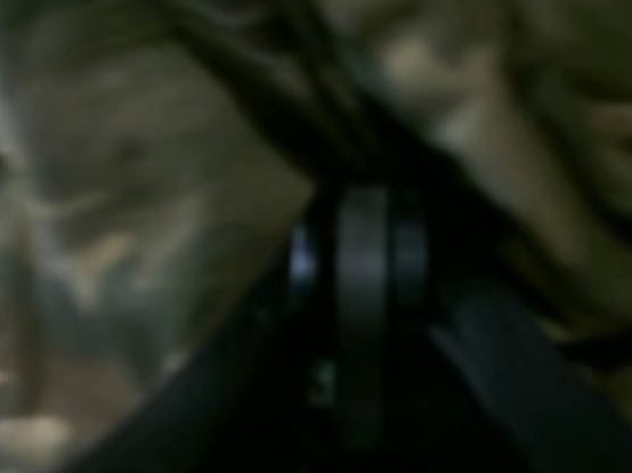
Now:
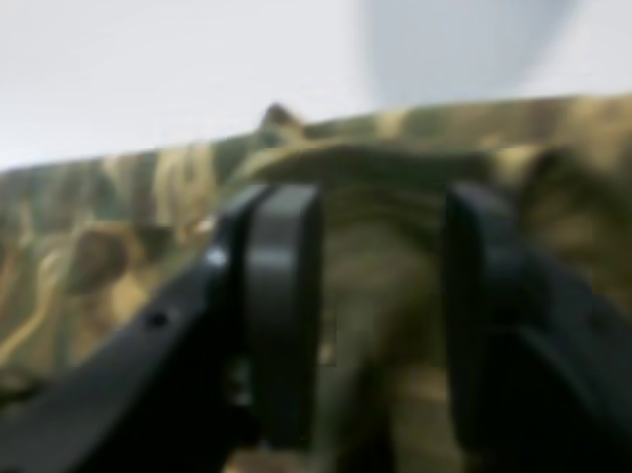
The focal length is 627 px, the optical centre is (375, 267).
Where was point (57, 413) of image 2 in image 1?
on the gripper
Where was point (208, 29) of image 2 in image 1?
out of view
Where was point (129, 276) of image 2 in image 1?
out of view
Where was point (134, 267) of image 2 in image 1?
out of view
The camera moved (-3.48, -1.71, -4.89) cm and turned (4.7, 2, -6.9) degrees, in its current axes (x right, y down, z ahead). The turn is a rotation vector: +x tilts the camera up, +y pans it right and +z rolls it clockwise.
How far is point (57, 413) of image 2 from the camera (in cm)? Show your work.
Match in image 1: it moves with the camera, so can't triangulate
Depth by eye ≈ 6.6 cm
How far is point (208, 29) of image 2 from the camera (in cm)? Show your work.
Match in image 1: out of view, so can't triangulate
Depth by eye ≈ 24.9 cm
